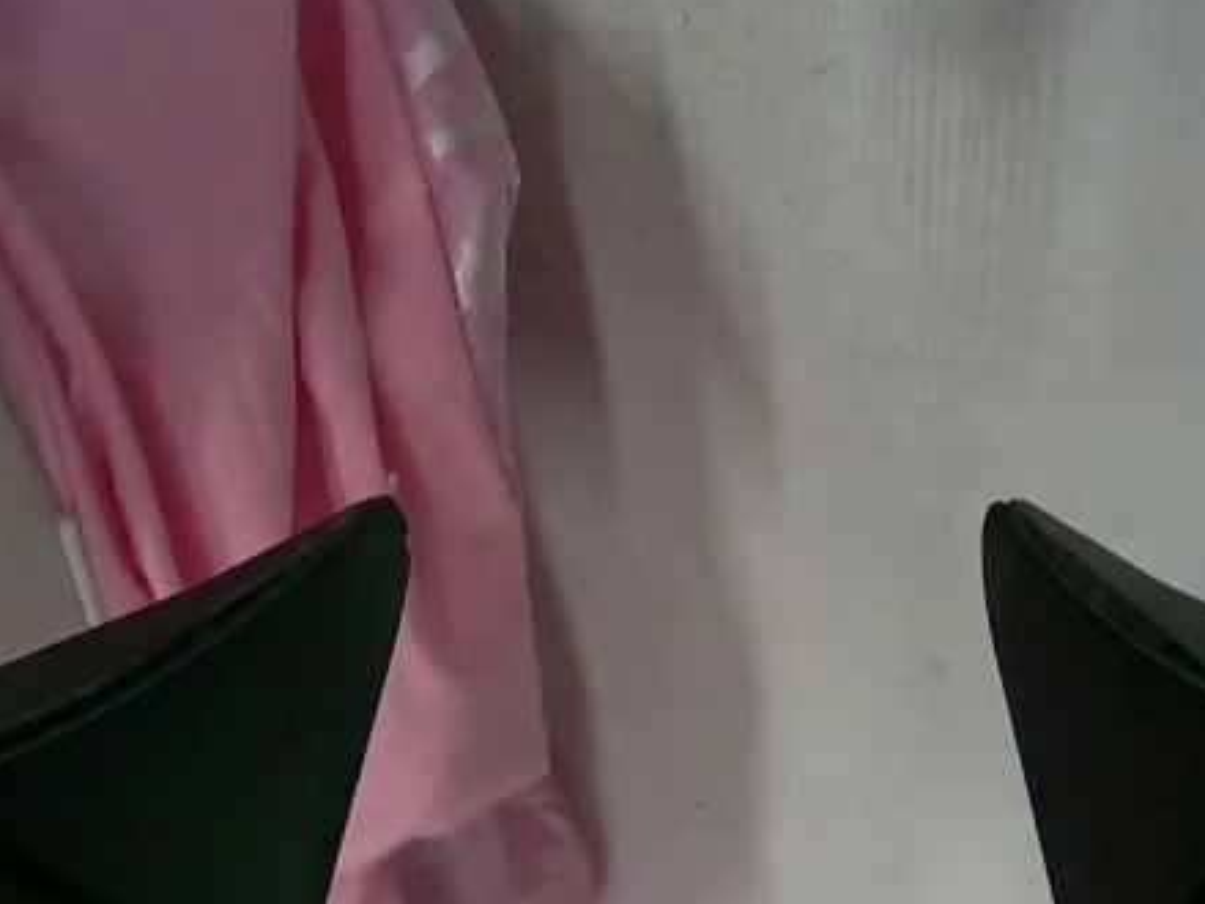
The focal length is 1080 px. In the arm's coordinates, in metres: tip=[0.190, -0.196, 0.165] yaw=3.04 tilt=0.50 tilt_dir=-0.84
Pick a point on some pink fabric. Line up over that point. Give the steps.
Pink fabric: pixel (182, 121)
Spot straight below the gripper: (944, 174)
Error right in the picture ≈ -0.138 m
Error up in the picture ≈ 0.025 m
Picture right, in the arm's axes = (cos(yaw), sin(yaw)) = (cos(3.04), sin(3.04)) = (-0.995, 0.101)
Picture up, in the arm's axes = (-sin(yaw), cos(yaw)) = (-0.101, -0.995)
Move = error right * picture right + error up * picture up = -0.138 * (-0.995, 0.101) + 0.025 * (-0.101, -0.995) = (0.135, -0.039) m
New position = tip + move = (0.190, -0.196) + (0.135, -0.039) = (0.325, -0.235) m
Length of the move = sqrt(0.135^2 + (-0.039)^2) = 0.141 m
Lined up before the move (within 0.02 m)? 0.141 >= 0.02, so no
